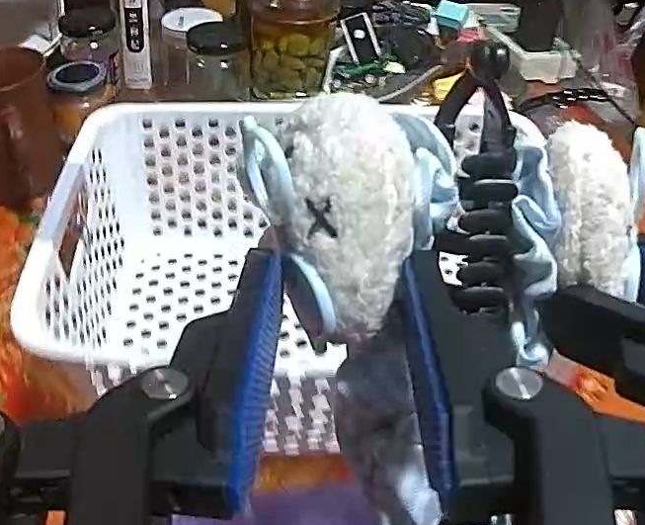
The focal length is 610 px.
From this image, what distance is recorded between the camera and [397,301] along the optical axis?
4.78 inches

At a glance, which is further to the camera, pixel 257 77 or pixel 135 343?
pixel 257 77

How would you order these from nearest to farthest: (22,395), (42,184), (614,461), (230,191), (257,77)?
(614,461) < (22,395) < (230,191) < (42,184) < (257,77)

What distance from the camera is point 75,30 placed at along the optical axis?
51.9cm

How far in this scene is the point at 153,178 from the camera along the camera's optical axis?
1.399 ft

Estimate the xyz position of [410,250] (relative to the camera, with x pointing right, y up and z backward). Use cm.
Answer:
(1.8, 0.2, -12.2)

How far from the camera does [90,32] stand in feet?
1.712

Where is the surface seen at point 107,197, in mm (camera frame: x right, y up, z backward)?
(-144, 39, -389)

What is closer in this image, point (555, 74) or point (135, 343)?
point (135, 343)

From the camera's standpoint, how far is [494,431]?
0.265ft

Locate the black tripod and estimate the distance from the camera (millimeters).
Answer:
[482,216], 130 millimeters

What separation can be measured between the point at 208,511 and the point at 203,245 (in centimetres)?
39.3

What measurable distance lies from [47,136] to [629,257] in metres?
0.473

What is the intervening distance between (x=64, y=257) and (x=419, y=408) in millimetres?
267

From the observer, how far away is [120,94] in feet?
1.971

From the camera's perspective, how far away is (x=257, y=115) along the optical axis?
1.305ft

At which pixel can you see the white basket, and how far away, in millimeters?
[119,234], 421 millimeters

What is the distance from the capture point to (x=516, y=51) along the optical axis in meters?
0.703

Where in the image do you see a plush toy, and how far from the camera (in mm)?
(349,226), 117 mm

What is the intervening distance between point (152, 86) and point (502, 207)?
56.0cm
